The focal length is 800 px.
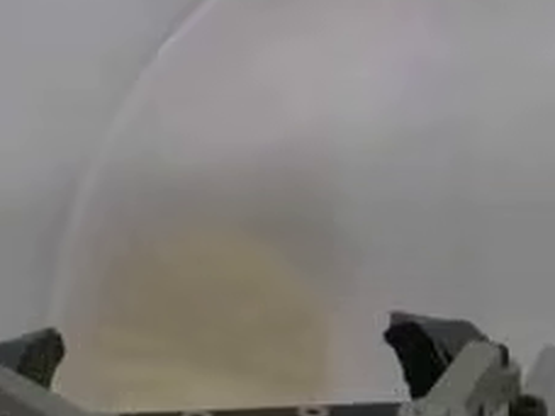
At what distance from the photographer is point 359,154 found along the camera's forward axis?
0.287m

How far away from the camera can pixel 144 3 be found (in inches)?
11.38

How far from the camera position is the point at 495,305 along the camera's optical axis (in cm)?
29.1

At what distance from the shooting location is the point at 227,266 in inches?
11.16

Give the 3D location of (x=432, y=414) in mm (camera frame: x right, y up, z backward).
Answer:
(29, -39, -161)

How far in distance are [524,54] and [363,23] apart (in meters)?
0.057

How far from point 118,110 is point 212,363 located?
0.096 m

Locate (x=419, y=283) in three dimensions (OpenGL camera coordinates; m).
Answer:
(0.049, -0.026, -0.290)

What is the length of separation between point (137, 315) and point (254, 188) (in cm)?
6.0

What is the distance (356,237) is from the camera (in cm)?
28.8

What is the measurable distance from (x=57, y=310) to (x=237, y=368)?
6.6cm

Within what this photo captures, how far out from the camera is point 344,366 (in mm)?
288

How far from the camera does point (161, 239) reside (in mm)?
280

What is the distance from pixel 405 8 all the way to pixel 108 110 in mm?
112

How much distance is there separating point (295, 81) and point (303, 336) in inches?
3.52

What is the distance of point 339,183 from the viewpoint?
0.287 meters

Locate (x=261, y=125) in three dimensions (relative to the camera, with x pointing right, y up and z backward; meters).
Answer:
(-0.006, 0.029, -0.283)

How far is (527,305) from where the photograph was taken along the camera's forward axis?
0.956 ft
